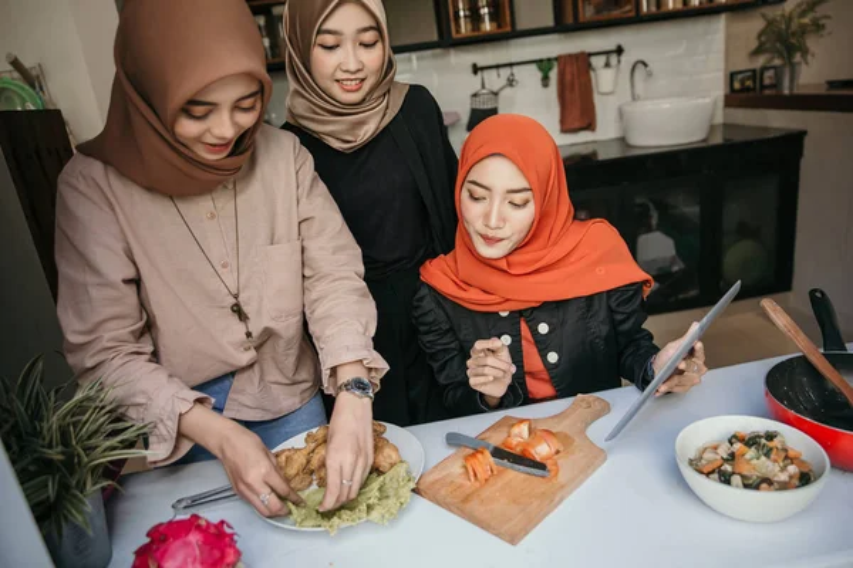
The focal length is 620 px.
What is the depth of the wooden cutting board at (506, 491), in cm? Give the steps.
Edge pixels: (456, 515), (609, 403)
Real span ≈ 29.3 cm
Span in the image = √((609 - 456)² + (515 - 403)²) = 190 px
Distance from the camera = focal length · real span / span in the image = 620 · 29.3 / 190 = 95.6 cm
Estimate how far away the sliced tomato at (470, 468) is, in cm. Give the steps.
Edge pixels: (467, 455), (472, 482)
Real span ≈ 4.3 cm
Span in the image = √((472 - 467)² + (482 - 455)²) = 27 px
Distance from the camera = focal length · real span / span in the image = 620 · 4.3 / 27 = 98.7 cm
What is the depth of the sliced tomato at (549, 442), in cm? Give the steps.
Edge pixels: (543, 429), (551, 456)
Real span ≈ 4.8 cm
Span in the image = √((551 - 543)² + (456 - 429)²) = 28 px
Distance from the camera = focal length · real span / span in the image = 620 · 4.8 / 28 = 106.3 cm
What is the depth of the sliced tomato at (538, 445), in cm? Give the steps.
Edge pixels: (521, 449), (560, 449)
Real span ≈ 6.3 cm
Span in the image = 560 - 521 = 39 px
Distance from the camera = focal length · real span / span in the image = 620 · 6.3 / 39 = 100.2 cm
